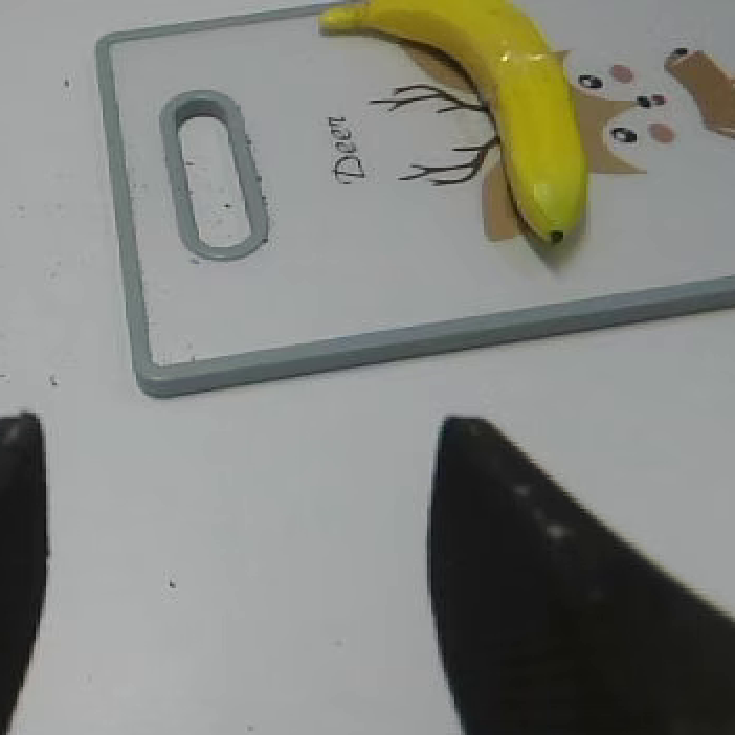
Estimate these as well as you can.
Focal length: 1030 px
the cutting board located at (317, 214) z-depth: 47.4 centimeters
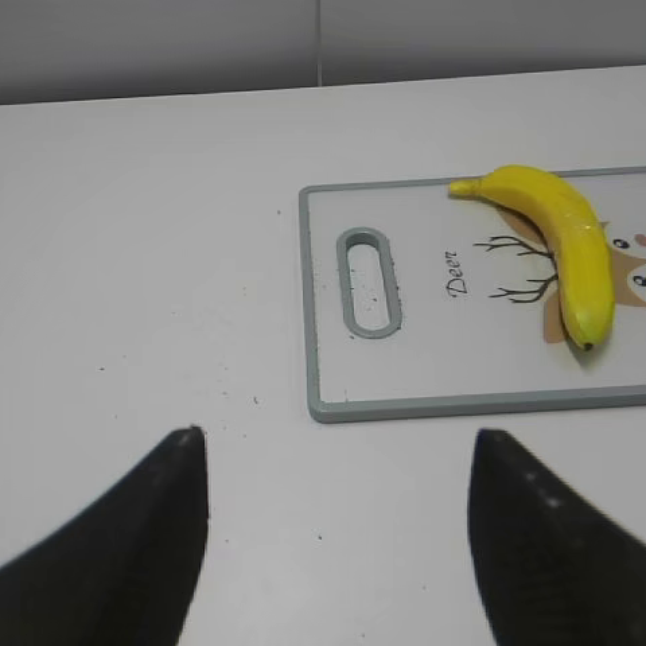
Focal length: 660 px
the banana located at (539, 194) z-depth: 50.4 centimeters
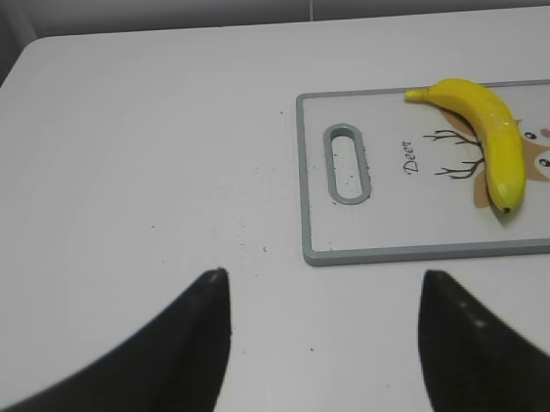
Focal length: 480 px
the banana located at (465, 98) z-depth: 50.8 centimeters
